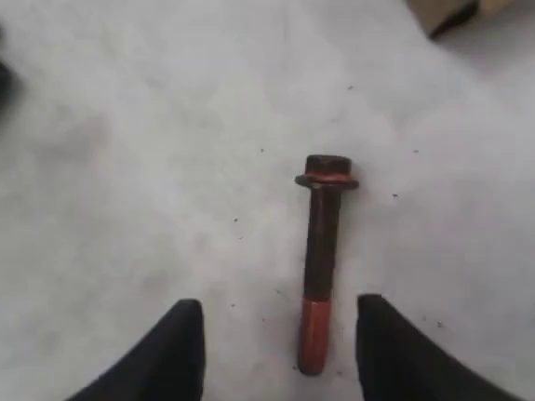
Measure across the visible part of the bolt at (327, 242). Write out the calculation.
True size ~ 7.1 cm
Endpoints: (327, 155), (328, 354)
Size in pixels = sqrt((328 - 327)**2 + (354 - 155)**2) = 199 px
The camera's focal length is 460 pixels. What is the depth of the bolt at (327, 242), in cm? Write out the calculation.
Depth = focal length * true size / size in pixels = 460 * 7.1 / 199 = 16.4 cm
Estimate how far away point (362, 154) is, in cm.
15.8
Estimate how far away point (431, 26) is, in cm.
13.4
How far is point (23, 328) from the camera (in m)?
0.169
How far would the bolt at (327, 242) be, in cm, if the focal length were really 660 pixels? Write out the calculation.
Depth = focal length * true size / size in pixels = 660 * 7.1 / 199 = 23.5 cm
